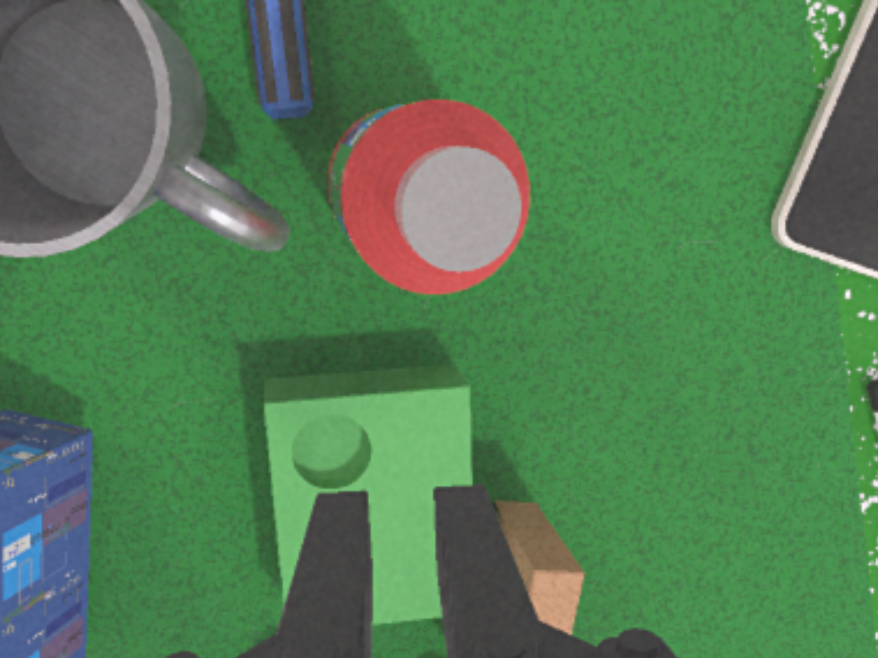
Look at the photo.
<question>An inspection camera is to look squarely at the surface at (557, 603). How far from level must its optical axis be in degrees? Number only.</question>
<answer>90</answer>
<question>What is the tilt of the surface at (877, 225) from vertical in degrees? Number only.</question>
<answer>90</answer>
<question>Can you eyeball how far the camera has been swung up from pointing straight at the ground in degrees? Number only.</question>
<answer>16</answer>
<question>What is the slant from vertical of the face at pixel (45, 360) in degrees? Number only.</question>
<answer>90</answer>
